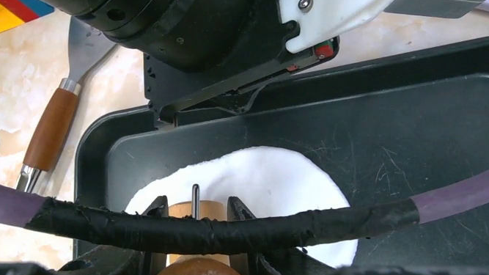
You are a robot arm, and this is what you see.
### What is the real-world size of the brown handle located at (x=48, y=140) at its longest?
7.6 cm.

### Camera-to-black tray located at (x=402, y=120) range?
22.5 cm.

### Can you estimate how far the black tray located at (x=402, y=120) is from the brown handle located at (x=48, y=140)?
29.1 cm.

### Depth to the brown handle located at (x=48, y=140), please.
28.7 cm.

